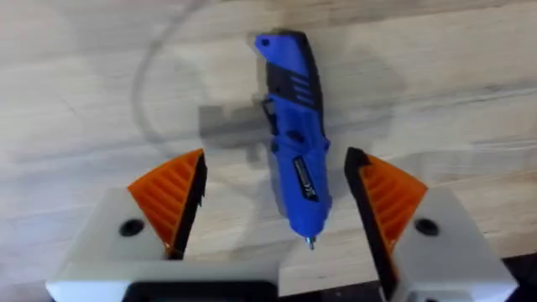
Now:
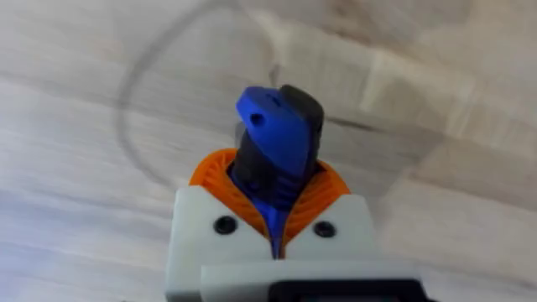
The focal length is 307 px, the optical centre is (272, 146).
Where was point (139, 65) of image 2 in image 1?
[49, 11]
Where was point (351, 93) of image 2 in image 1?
out of view
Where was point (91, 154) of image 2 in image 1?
[52, 111]
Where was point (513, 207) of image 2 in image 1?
[448, 13]
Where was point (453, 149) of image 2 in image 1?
out of view
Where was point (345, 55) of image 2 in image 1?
out of view
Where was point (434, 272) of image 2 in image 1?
[404, 109]
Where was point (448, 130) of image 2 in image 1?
out of view
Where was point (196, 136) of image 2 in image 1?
[127, 58]
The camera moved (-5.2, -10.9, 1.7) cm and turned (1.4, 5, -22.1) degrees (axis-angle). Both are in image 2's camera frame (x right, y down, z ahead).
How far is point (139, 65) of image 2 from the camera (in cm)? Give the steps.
Same point in image 1: (49, 11)
Lens distortion: small
With the camera's turn undone = (49, 11) rotated by (-1.4, -5, 22.1) degrees = (81, -71)
Disparity in y = -71 - 65 = -136 px
Pixels from centre = -71 - 146 = -217 px
Depth = (focal length · move down - pixels from centre · move ahead) / disparity = (307 · (-10.9) - (-217) · 1.7) / (-136) = (-3346.3 - (-368.9)) / (-136) = -2977.4 / (-136) = 21.9 cm
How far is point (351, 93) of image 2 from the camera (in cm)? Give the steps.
Same point in image 1: out of view, so can't triangulate
Depth by eye ≈ 23.7 cm
